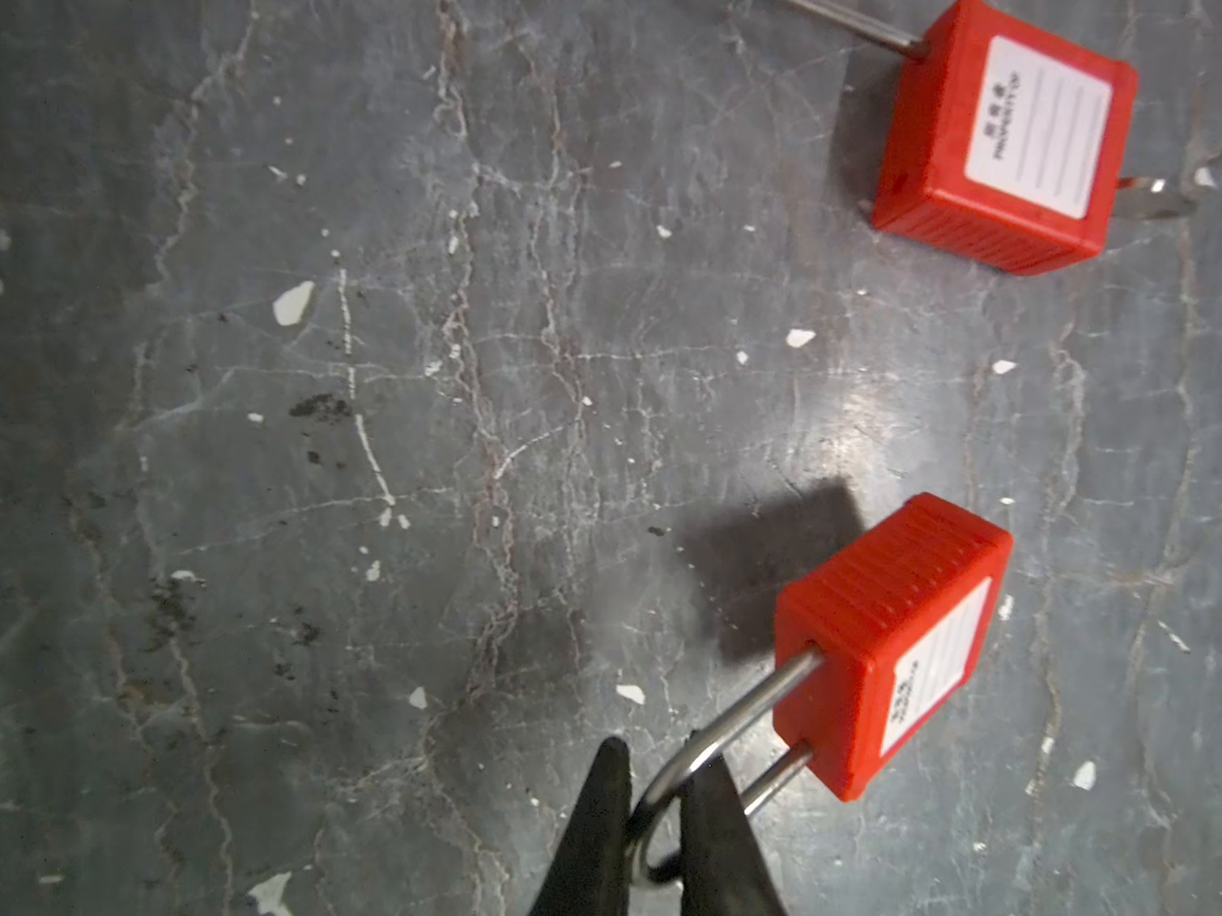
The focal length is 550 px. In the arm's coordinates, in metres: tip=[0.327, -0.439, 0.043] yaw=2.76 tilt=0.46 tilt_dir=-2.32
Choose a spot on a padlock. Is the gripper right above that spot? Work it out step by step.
Padlock: pixel (883, 622)
Spot straight below the gripper: (630, 696)
Offset right in the picture: about 0.038 m
Offset up in the picture: about 0.025 m
Picture right, in the arm's axes = (cos(yaw), sin(yaw)) = (cos(2.76), sin(2.76)) = (-0.928, 0.372)
Picture up, in the arm's axes = (-sin(yaw), cos(yaw)) = (-0.372, -0.928)
Move = offset right * picture right + offset up * picture up = 0.038 * (-0.928, 0.372) + 0.025 * (-0.372, -0.928) = (-0.045, -0.009) m
New position = tip + move = (0.327, -0.439) + (-0.045, -0.009) = (0.282, -0.448) m
Distance to move = sqrt((-0.045)^2 + (-0.009)^2) = 0.046 m
Lined up (within 0.02 m)? 0.046 >= 0.02, so no
